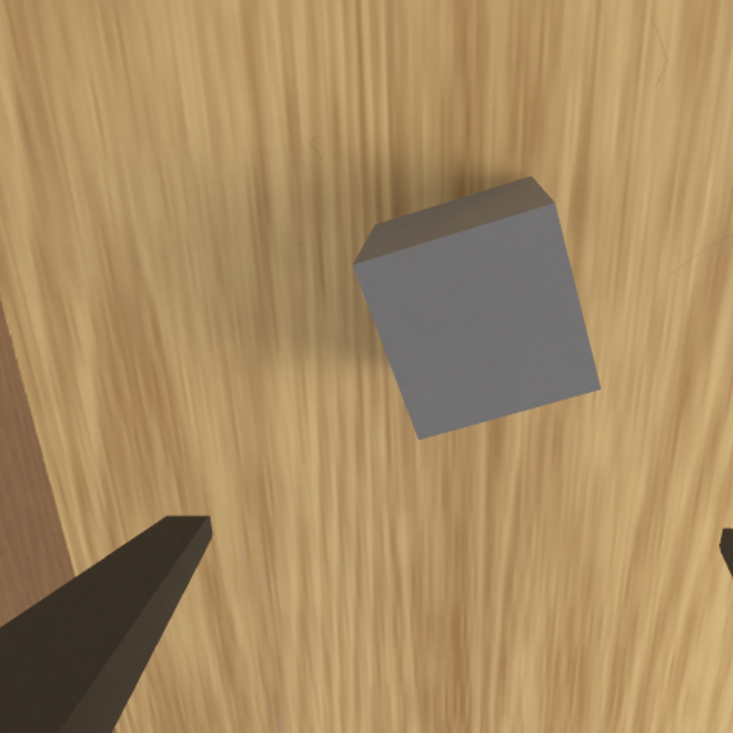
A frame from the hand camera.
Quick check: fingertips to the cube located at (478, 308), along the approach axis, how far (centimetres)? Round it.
8 centimetres
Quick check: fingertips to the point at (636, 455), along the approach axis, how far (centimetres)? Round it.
13 centimetres
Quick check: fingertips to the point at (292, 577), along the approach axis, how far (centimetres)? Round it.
13 centimetres
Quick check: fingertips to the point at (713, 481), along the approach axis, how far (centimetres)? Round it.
13 centimetres
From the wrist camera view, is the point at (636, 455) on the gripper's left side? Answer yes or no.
no
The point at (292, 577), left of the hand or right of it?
left
